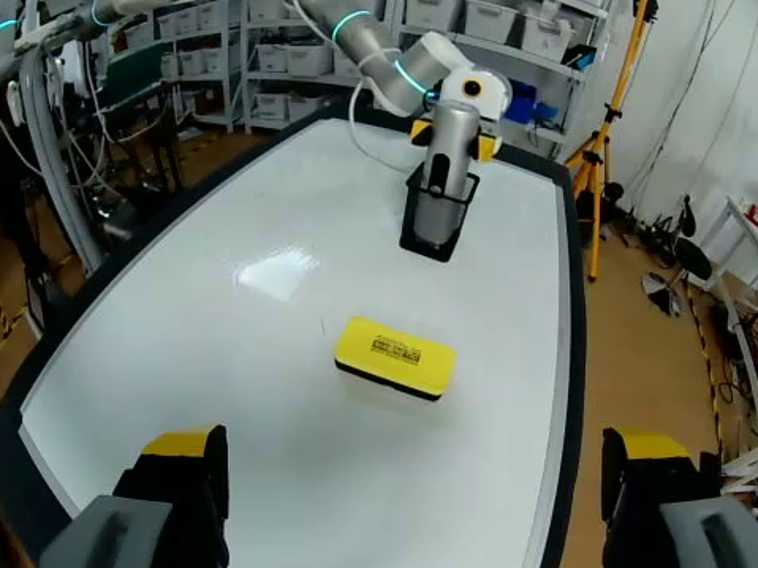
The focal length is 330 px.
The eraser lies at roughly 30.0 cm from the camera.
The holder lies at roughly 39.2 cm from the camera.
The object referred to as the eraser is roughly 10.9 cm long.
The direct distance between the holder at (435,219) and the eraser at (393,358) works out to 17.8 cm.
